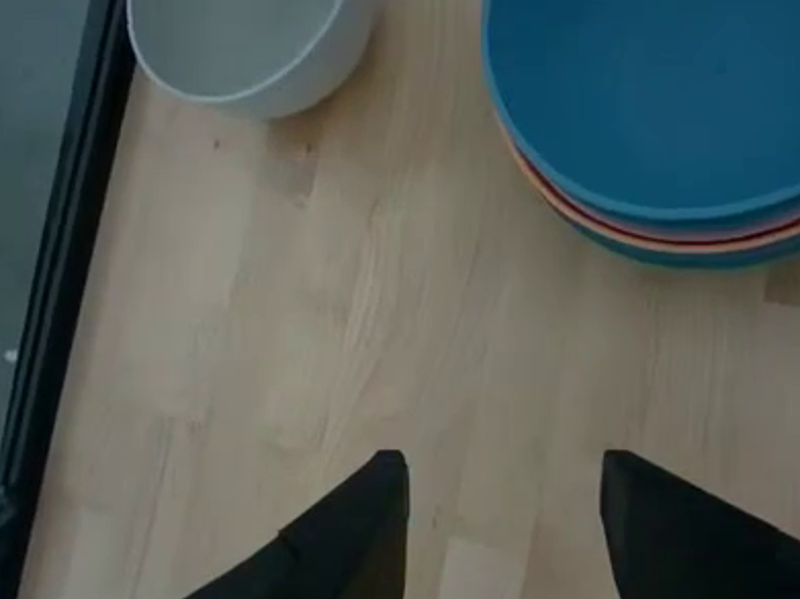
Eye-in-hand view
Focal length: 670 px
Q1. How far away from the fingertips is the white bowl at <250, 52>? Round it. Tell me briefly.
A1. Around 40 cm to the white bowl at <250, 52>.

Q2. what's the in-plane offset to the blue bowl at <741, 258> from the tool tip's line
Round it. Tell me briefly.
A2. About 10 cm to the right and 1 cm up.

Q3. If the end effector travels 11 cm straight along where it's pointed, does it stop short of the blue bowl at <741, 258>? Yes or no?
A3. yes

